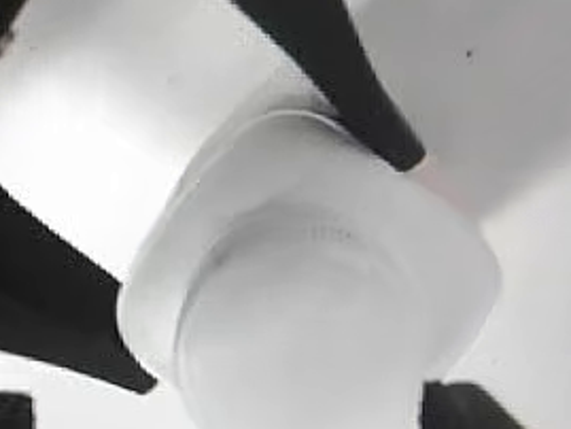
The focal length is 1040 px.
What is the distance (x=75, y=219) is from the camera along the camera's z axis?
0.284 m

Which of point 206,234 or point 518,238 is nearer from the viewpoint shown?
point 206,234

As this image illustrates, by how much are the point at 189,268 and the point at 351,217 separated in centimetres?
2.9

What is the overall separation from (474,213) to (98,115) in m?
0.102

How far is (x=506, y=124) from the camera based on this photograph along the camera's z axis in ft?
0.871

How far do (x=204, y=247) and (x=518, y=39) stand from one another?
122mm

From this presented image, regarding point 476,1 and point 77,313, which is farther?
point 476,1

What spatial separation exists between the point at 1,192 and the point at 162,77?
86 mm

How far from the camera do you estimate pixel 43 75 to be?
27.5cm

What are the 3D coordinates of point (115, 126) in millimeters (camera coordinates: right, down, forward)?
(-45, -23, 276)

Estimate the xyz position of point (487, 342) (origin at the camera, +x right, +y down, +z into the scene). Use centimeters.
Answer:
(5.4, 3.4, 28.1)

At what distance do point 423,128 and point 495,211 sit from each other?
2.9 centimetres

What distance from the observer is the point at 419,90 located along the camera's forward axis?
0.871ft

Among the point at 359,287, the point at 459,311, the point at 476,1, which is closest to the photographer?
the point at 359,287

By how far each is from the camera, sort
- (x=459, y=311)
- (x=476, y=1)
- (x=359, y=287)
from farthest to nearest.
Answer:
(x=476, y=1)
(x=459, y=311)
(x=359, y=287)

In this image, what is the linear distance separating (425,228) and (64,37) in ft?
0.440

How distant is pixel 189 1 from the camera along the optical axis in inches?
10.47

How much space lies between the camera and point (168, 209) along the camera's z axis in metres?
0.190

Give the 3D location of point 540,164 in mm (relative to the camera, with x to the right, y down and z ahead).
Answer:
(64, -12, 267)

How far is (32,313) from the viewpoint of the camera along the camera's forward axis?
0.178 meters

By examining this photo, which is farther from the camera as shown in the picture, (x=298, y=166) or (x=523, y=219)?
(x=523, y=219)

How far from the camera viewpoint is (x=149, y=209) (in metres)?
0.281

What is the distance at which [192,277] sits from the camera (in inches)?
6.69
